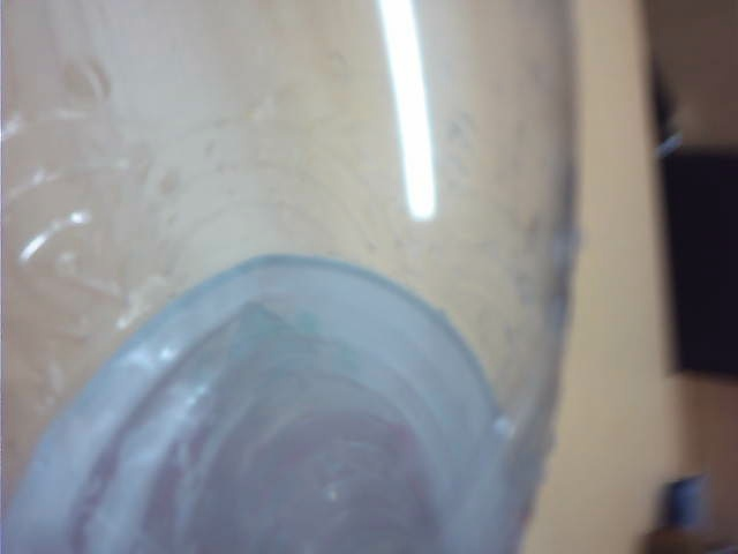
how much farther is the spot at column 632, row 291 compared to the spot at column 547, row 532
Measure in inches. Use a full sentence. Compared with the spot at column 547, row 532, the spot at column 632, row 291 is farther from the lens by 6.3 in.
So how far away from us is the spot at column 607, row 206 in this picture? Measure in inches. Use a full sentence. The distance from the camera to the spot at column 607, row 206 is 21.4 in.
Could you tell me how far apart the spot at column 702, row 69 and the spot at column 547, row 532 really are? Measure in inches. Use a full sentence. The direct distance between the spot at column 702, row 69 and the spot at column 547, row 532 works out to 38.6 in.
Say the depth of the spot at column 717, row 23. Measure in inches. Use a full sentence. The camera sees the spot at column 717, row 23 at a depth of 38.4 in.
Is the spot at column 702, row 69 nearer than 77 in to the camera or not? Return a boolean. true
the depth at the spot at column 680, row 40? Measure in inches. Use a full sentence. From the lens, the spot at column 680, row 40 is about 40.4 in away.
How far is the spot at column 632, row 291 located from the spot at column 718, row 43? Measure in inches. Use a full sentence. Taking depth into account, the spot at column 632, row 291 and the spot at column 718, row 43 are 26.9 in apart.
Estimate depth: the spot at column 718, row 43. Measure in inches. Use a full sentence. The spot at column 718, row 43 lies at roughly 39.1 in from the camera.
